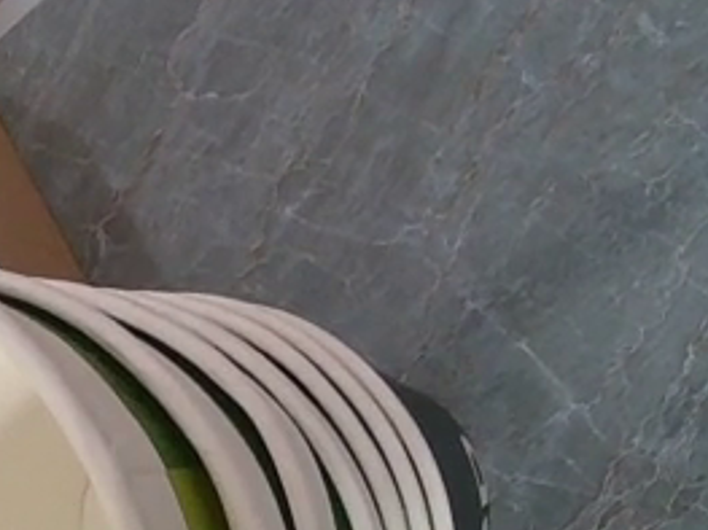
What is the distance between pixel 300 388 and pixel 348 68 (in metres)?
0.18

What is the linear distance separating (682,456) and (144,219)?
169mm

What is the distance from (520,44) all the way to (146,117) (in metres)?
0.12

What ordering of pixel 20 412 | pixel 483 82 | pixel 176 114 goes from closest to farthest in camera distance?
pixel 20 412, pixel 483 82, pixel 176 114

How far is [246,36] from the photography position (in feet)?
1.08

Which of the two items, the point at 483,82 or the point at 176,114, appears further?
the point at 176,114

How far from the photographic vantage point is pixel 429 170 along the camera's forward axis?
0.31 m

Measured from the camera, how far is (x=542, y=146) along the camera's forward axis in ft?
0.98

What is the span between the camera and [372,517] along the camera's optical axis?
0.506 feet

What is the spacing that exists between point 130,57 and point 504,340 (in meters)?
0.15

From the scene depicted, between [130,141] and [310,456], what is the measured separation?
0.22 metres

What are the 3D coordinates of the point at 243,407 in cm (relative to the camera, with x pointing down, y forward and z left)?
(1.8, 13.3, 1.4)

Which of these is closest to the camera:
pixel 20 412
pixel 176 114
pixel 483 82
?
pixel 20 412

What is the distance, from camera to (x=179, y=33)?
0.34m

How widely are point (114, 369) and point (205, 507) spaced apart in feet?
0.06

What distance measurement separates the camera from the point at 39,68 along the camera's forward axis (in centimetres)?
35.3

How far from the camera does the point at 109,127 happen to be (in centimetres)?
34.1

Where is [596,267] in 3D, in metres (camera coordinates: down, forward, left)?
(0.001, 0.290, -0.062)

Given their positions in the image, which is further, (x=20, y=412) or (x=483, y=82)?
(x=483, y=82)

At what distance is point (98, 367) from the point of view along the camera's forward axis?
0.11 meters

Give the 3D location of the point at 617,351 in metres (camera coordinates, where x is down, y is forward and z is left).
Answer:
(0.022, 0.286, -0.066)

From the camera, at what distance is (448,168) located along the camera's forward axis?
30.6 cm
